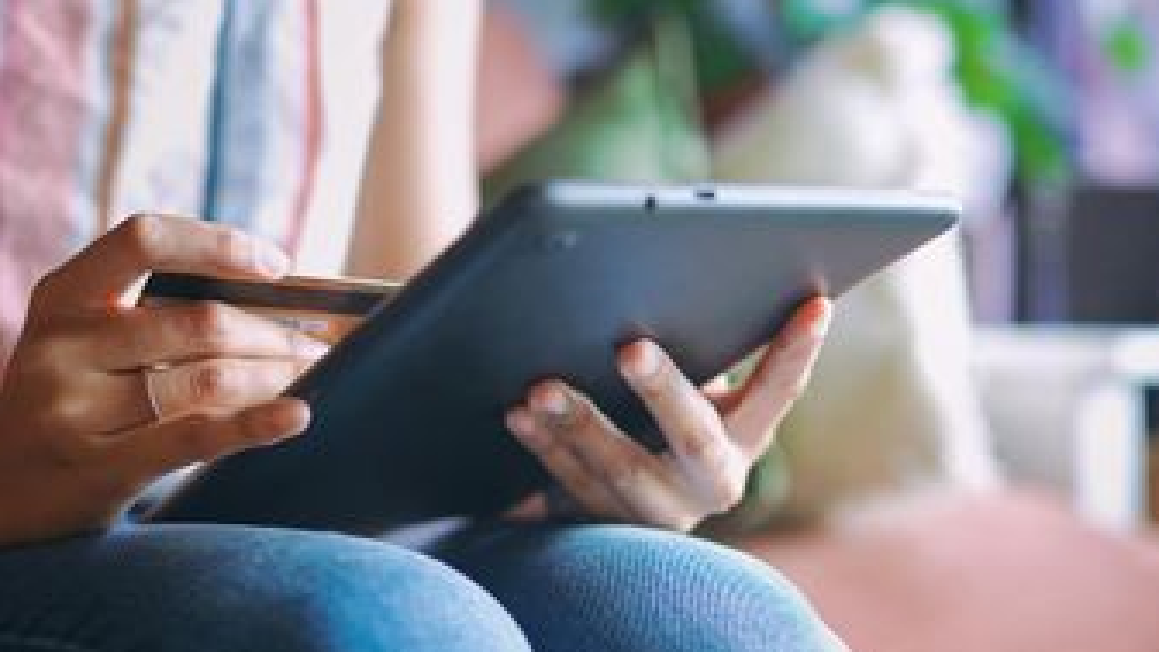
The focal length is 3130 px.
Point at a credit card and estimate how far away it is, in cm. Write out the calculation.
Position in the image: (274, 291)
Edge pixels: (143, 288), (394, 291)
Apparent span = √((394 - 143)² + (291 - 288)²) = 251 px
Real span ≈ 7.5 cm
Depth = focal length · real span / apparent span = 3130 · 7.5 / 251 = 93.5 cm
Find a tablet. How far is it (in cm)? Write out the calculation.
Position in the image: (546, 329)
Edge pixels: (146, 515), (946, 198)
Apparent span = √((946 - 146)² + (515 - 198)²) = 861 px
Real span ≈ 26.3 cm
Depth = focal length · real span / apparent span = 3130 · 26.3 / 861 = 95.6 cm
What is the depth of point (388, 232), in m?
1.264
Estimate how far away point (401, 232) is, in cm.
126.2
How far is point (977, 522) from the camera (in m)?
1.654
